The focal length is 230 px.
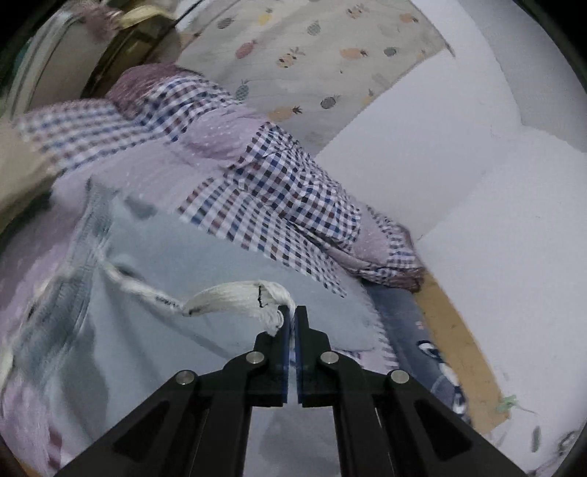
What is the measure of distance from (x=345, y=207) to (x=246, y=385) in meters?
1.016

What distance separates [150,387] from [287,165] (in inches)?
32.36

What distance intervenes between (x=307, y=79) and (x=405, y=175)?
881 millimetres

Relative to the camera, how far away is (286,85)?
97.9cm

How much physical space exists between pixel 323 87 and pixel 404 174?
2.550 ft

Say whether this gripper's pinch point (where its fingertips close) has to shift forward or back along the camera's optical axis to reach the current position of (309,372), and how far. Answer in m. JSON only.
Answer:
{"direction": "back", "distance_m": 0.059}

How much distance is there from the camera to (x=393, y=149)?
1.218 meters

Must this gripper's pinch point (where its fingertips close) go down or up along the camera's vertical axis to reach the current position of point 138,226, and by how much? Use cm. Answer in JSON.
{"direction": "up", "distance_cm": 8.7}

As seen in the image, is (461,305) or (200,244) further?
(461,305)

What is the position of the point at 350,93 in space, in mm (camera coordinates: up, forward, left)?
(922, 1017, -354)

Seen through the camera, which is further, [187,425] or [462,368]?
[462,368]

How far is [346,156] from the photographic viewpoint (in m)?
1.243

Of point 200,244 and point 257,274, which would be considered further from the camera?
point 257,274

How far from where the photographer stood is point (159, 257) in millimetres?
345

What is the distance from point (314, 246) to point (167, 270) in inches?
27.51

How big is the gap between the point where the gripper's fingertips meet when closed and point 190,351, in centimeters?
21.5

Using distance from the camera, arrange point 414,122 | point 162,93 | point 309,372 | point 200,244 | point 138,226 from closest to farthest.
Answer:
point 309,372 < point 138,226 < point 200,244 < point 162,93 < point 414,122

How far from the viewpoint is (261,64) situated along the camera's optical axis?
89.0 centimetres

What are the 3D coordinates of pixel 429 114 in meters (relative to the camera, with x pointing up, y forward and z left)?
(0.929, 1.063, -0.924)

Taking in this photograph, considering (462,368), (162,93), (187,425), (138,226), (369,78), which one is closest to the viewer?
(187,425)

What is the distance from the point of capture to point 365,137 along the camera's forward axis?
3.848 ft

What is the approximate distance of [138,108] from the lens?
51.8cm

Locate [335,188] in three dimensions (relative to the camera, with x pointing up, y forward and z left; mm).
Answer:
(313, 1022, -218)

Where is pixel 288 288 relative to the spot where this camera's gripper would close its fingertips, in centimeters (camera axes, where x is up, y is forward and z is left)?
(-5.6, 47.2, 0.2)

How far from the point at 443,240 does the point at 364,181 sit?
769mm

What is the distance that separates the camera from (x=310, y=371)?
7.2 cm

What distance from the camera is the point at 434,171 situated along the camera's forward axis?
1.297 metres
